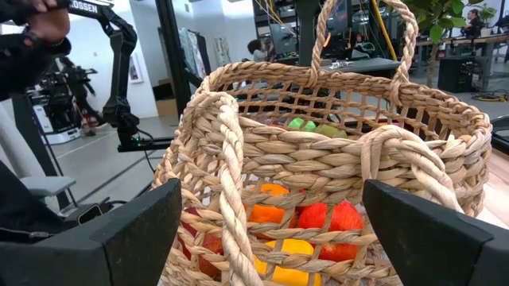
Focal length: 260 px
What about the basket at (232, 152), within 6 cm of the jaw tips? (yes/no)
Yes
